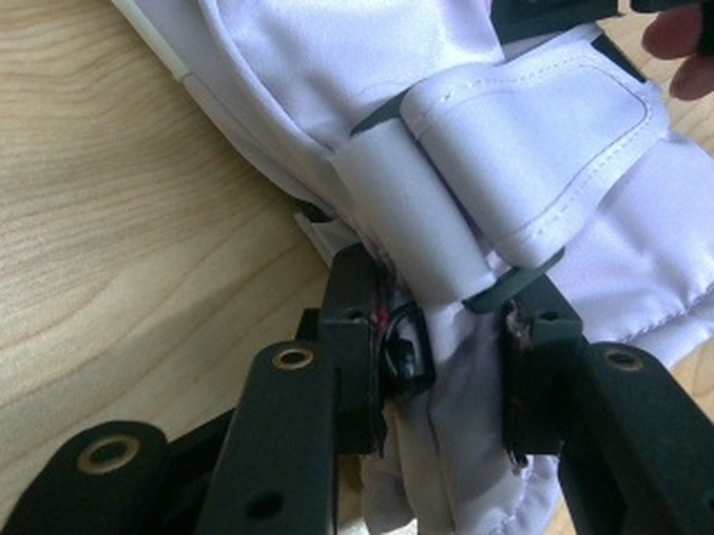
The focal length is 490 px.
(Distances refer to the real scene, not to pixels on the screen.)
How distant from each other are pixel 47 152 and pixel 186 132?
0.030m

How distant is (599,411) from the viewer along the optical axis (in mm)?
62

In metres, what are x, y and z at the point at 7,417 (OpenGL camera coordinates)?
(-0.063, -0.027, -0.090)

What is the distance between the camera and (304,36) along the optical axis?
79 millimetres

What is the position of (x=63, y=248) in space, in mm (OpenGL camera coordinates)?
(-60, 4, -103)

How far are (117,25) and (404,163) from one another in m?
0.096

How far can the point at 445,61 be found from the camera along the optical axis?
8.2 cm

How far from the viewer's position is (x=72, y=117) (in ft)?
0.369

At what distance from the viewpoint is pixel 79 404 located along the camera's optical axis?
95 millimetres

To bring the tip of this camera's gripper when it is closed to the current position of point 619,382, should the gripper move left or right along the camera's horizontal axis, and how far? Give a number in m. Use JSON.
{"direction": "right", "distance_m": 0.020}

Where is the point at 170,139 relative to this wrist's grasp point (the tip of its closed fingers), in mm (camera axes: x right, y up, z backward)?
(-61, 39, -8)

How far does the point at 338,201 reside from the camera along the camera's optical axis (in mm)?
88

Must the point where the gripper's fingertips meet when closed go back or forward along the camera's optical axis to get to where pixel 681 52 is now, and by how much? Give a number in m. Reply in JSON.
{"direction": "forward", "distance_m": 0.036}

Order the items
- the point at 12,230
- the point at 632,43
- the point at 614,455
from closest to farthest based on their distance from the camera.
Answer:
the point at 614,455
the point at 12,230
the point at 632,43

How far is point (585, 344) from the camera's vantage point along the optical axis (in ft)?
0.241

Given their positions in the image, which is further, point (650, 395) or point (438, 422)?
point (438, 422)

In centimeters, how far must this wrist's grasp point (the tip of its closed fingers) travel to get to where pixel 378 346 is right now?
3.4

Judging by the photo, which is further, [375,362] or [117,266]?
[117,266]

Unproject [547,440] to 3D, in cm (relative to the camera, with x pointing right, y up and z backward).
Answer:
(3.2, -2.9, -7.9)

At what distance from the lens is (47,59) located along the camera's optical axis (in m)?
0.115

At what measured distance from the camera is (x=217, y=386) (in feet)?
0.348

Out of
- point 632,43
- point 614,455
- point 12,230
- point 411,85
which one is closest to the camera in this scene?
point 614,455

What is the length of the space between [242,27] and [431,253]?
0.048 m

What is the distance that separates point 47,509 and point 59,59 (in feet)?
0.342

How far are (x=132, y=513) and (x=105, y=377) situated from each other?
54 mm

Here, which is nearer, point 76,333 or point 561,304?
point 561,304
